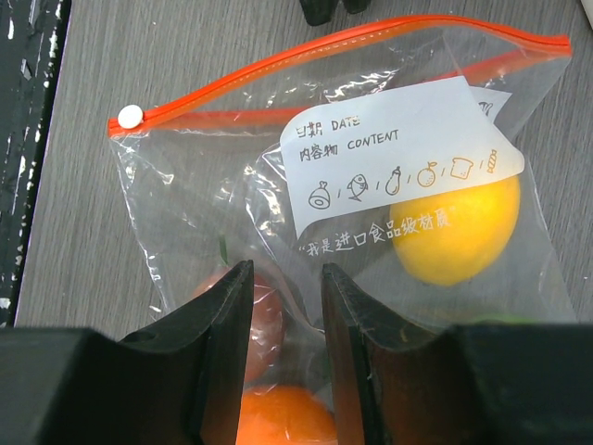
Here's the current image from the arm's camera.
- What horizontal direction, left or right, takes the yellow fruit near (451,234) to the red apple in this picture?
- Left.
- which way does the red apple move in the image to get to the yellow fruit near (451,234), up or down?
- Up.
